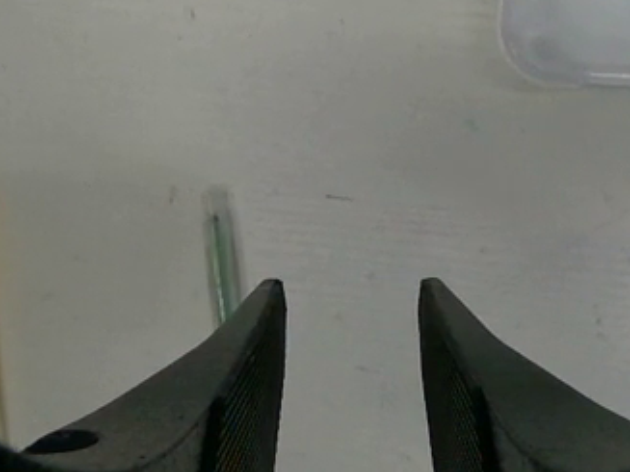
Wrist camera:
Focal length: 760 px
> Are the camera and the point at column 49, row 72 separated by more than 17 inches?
no
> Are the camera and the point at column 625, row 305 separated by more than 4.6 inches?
yes
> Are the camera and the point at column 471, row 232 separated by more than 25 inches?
no
